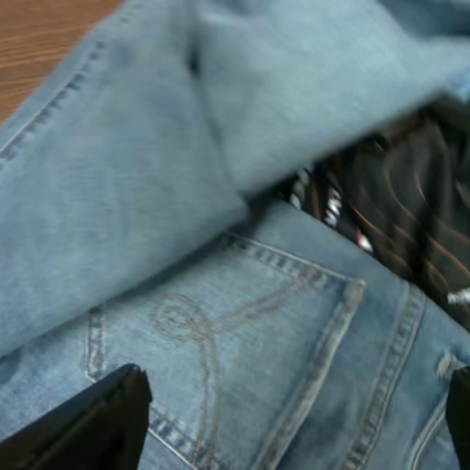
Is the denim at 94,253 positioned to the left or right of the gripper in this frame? Pretty sure it's left.
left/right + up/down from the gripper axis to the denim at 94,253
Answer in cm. Shift 10.7 cm to the left and 3.0 cm down.
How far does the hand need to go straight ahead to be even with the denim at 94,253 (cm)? 12.3 cm or so.
